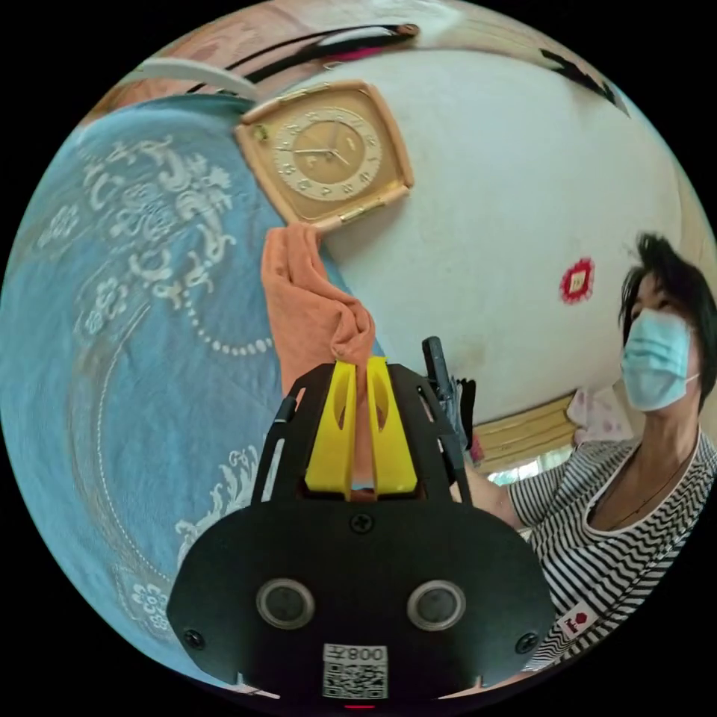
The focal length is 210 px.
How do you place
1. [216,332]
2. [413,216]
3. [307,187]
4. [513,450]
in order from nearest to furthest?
[216,332] < [307,187] < [413,216] < [513,450]

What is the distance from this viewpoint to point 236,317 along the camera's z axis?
0.37 m

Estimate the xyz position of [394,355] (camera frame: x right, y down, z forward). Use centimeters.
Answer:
(23.0, -7.1, 149.6)

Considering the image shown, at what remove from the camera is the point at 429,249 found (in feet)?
2.94

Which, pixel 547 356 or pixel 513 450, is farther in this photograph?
pixel 513 450

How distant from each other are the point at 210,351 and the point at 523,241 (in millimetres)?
1354

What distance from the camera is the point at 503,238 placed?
0.80m

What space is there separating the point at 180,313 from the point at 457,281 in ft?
3.88

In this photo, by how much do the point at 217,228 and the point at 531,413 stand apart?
11.220 ft

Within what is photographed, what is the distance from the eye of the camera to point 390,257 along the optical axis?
3.104ft

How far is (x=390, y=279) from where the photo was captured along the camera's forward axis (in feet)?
3.42

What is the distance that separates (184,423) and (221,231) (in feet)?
1.31

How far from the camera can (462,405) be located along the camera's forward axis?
1.32 m

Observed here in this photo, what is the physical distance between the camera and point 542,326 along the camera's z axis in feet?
3.94

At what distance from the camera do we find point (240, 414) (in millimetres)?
331

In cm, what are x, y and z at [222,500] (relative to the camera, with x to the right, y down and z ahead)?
(-21.7, 20.8, 23.9)

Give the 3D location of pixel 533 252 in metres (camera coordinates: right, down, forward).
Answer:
(0.938, -0.624, 0.810)

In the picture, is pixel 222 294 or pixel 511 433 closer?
pixel 222 294

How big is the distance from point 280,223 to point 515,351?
178.1cm

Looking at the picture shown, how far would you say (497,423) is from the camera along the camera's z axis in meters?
2.43

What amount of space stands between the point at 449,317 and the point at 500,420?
6.855 ft

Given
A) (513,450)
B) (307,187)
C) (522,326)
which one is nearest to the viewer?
(307,187)

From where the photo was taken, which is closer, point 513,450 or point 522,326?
point 522,326
